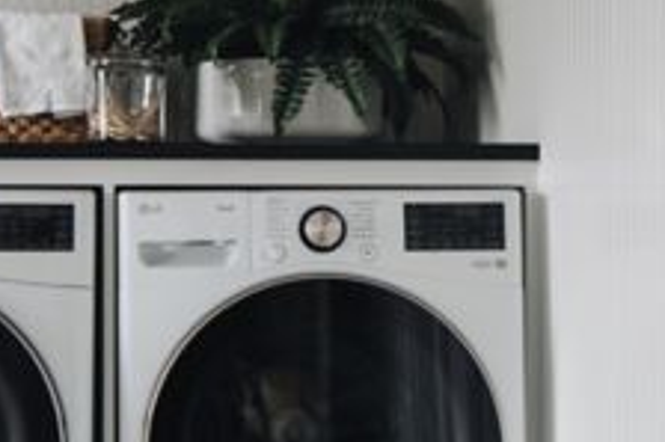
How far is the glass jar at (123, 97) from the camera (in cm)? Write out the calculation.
Endpoints: (127, 54), (127, 142)
Real span: about 16.3 cm
Span in pixels = 142 - 54 = 88 px
Focal length: about 1450 px
Depth = focal length * real span / span in pixels = 1450 * 16.3 / 88 = 268.6 cm
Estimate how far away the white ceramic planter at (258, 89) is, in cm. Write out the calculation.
Endpoints: (194, 129), (374, 124)
Real span: about 32.6 cm
Span in pixels = sqrt((374 - 194)^2 + (129 - 124)^2) = 180 px
Depth = focal length * real span / span in pixels = 1450 * 32.6 / 180 = 262.6 cm
